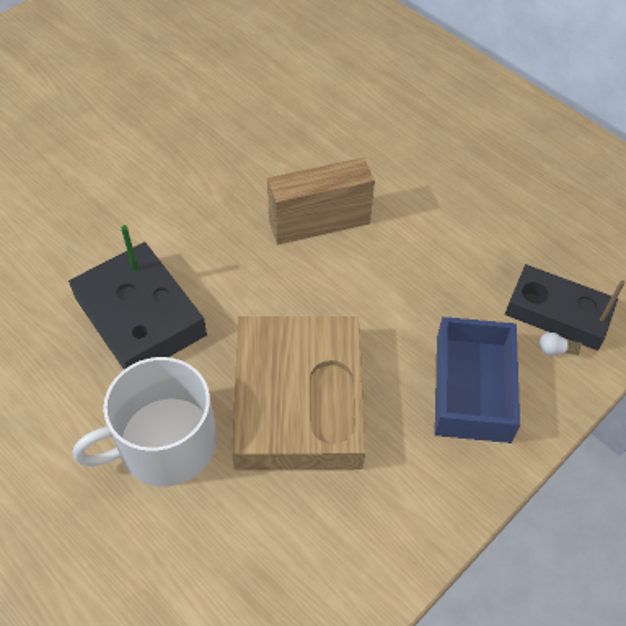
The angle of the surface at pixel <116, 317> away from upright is 90°.
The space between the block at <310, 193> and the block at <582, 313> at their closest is 7 inches.
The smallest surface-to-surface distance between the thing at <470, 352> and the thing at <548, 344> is 1 inch.
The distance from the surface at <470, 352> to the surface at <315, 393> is 7 inches.
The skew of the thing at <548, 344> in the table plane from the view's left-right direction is 12°.
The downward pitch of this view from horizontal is 56°.
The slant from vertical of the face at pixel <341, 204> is 0°.
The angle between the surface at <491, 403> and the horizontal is 0°.
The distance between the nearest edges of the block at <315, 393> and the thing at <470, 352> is 3 inches.
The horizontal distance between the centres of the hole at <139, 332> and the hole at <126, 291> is 2 inches.
